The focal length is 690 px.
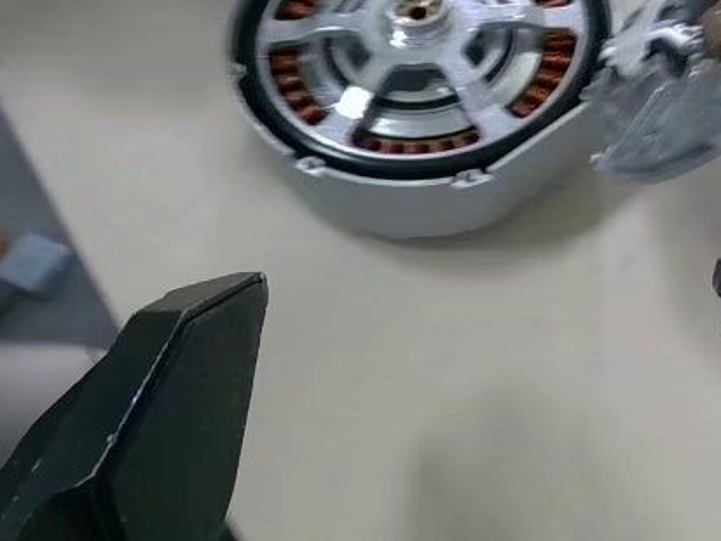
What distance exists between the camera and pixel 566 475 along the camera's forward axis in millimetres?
138

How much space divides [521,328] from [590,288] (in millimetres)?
19

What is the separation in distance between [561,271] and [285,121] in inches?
2.85

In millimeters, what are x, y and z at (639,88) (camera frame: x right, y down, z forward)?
(52, -34, 122)

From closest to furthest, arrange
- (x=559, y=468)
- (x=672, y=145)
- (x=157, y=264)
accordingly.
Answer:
(x=672, y=145), (x=559, y=468), (x=157, y=264)

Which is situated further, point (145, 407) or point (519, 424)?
point (519, 424)

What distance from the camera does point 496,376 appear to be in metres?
0.150

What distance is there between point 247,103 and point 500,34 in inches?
2.42

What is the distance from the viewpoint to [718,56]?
0.107m

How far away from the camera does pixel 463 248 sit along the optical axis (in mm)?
165

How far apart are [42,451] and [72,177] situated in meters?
0.143

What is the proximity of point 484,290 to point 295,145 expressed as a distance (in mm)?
54

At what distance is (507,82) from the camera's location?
151 mm

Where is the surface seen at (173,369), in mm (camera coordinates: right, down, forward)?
(-19, 10, 73)

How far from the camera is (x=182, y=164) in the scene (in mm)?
187

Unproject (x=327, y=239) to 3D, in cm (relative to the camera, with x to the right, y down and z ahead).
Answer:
(-0.8, -0.8, 17.1)

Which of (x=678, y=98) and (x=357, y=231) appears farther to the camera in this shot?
(x=357, y=231)

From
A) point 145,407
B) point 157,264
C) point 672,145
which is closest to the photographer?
point 145,407

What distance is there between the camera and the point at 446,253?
0.541ft

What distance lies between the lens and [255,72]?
6.47 inches

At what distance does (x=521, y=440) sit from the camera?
0.143 meters

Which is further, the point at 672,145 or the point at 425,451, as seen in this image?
the point at 425,451

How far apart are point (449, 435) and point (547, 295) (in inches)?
1.52
